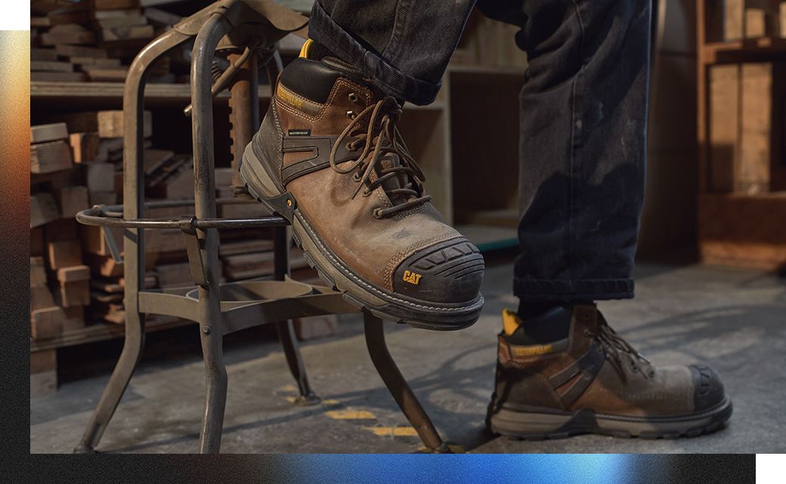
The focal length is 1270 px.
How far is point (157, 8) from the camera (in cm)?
214.3
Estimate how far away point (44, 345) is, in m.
1.98
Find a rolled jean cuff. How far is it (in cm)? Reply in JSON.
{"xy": [573, 289], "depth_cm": 162.7}
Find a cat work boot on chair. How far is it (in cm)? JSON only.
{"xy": [360, 198], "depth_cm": 136.1}
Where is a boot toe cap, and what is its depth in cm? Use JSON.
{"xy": [441, 273], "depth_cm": 130.9}
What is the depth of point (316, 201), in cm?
137.4
